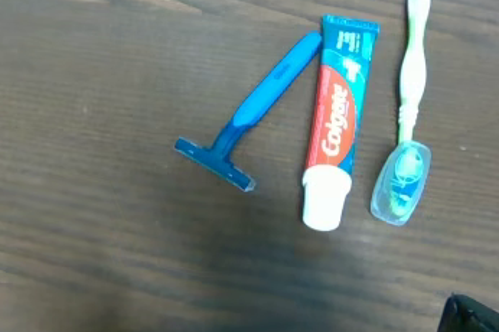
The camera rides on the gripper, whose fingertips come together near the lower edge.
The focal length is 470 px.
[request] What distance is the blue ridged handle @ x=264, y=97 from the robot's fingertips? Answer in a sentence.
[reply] The gap from the gripper tips to the blue ridged handle @ x=264, y=97 is around 0.159 m.
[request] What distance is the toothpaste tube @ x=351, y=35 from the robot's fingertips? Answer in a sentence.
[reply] The gap from the gripper tips to the toothpaste tube @ x=351, y=35 is around 0.225 m.
